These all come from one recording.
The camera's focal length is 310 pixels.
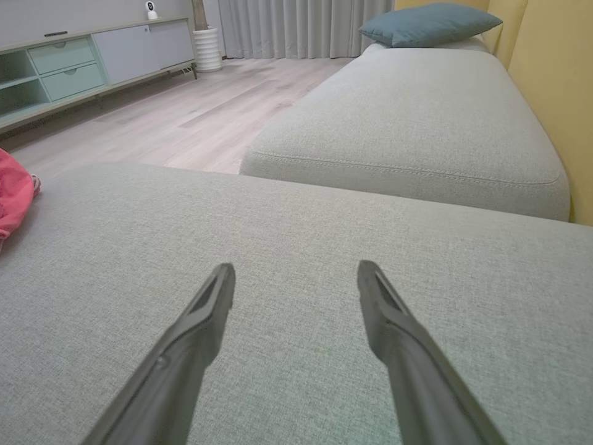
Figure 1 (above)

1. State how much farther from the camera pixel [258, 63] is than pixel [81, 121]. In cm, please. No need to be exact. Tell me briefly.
Roughly 137 cm farther from the camera.
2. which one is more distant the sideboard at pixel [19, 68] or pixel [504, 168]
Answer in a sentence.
I'd go with the sideboard at pixel [19, 68].
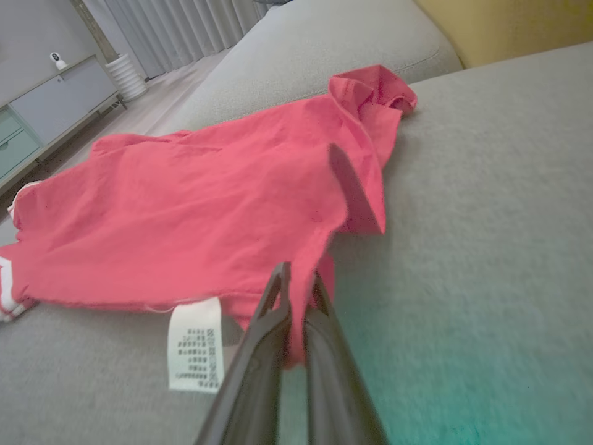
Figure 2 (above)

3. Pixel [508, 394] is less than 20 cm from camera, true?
yes
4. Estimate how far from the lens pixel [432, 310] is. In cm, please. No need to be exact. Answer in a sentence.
I'd say 12 cm.
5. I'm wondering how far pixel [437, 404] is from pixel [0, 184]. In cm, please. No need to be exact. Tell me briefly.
Approximately 253 cm.
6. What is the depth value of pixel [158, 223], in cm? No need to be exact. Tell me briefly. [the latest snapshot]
Roughly 19 cm from the viewpoint.
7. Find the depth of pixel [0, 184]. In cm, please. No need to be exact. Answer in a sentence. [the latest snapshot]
I'd say 179 cm.
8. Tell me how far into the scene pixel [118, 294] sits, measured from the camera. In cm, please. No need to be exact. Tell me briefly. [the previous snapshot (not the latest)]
Looks like 23 cm.
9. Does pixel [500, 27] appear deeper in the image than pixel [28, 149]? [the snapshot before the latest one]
no
